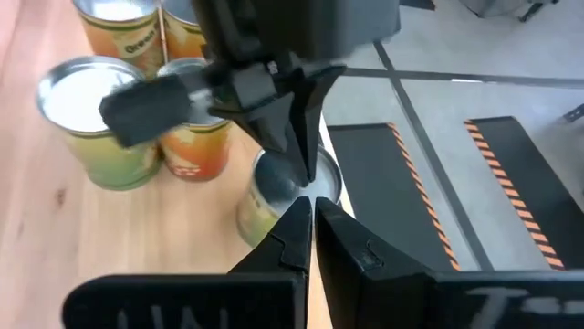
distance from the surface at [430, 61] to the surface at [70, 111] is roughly 2.36 m
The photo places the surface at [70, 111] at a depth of 0.20 m.
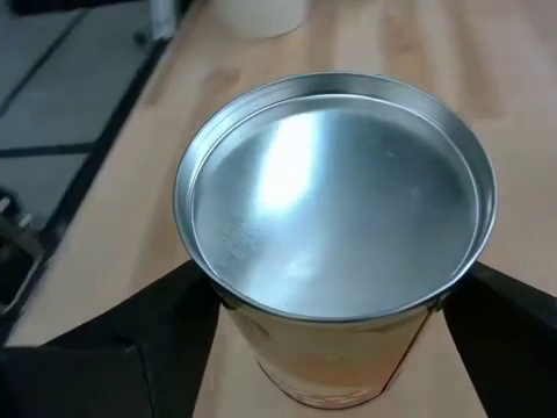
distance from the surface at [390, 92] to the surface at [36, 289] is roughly 0.27 m
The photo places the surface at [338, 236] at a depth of 0.09 m.
